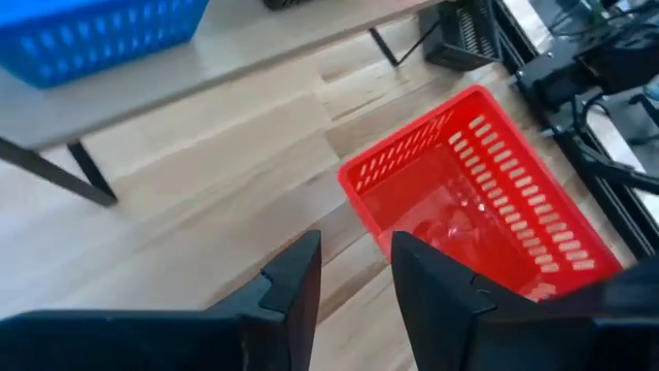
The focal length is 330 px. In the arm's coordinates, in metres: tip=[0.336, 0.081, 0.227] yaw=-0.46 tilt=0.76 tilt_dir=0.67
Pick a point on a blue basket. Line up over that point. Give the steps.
Blue basket: at (67, 37)
Spot straight below the gripper: (249, 283)
Gap right in the picture ≈ -0.114 m
Gap up in the picture ≈ 0.091 m
Picture right, in the arm's axes = (cos(yaw), sin(yaw)) = (cos(-0.46), sin(-0.46)) = (0.896, -0.444)
Picture up, in the arm's axes = (-sin(yaw), cos(yaw)) = (0.444, 0.896)
Move = gap right × picture right + gap up × picture up = -0.114 × (0.896, -0.444) + 0.091 × (0.444, 0.896) = (-0.062, 0.132) m
New position = tip + move = (0.336, 0.081) + (-0.062, 0.132) = (0.274, 0.213) m
Distance to move = √((-0.062)² + 0.132²) = 0.146 m
Already lined up (within 0.02 m)? 0.146 ≥ 0.02, so no
